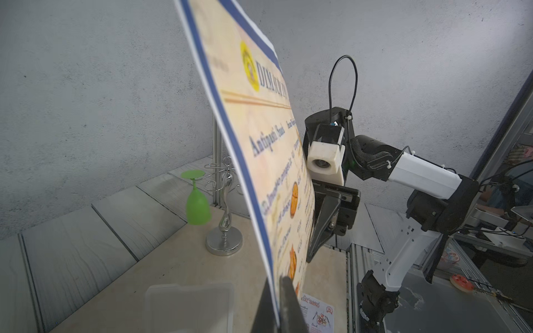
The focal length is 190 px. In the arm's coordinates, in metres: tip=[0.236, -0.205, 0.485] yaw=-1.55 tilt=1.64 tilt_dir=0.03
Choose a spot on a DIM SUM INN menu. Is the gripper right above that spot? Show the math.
DIM SUM INN menu: at (236, 58)
Spot straight below the gripper: (273, 281)
Gap right in the image ≈ -0.025 m
Gap up in the image ≈ 0.013 m
Image right, in the arm's axes = (cos(yaw), sin(yaw)) = (cos(-1.55), sin(-1.55)) = (0.021, -1.000)
Image up, in the arm's axes = (-sin(yaw), cos(yaw)) = (1.000, 0.021)
Move = gap right × image right + gap up × image up = -0.025 × (0.021, -1.000) + 0.013 × (1.000, 0.021) = (0.012, 0.025) m
New position = tip + move = (0.236, -0.205) + (0.012, 0.025) = (0.248, -0.180) m
Length of the move = √(0.012² + 0.025²) = 0.028 m
Lined up (within 0.02 m)? 0.028 ≥ 0.02, so no
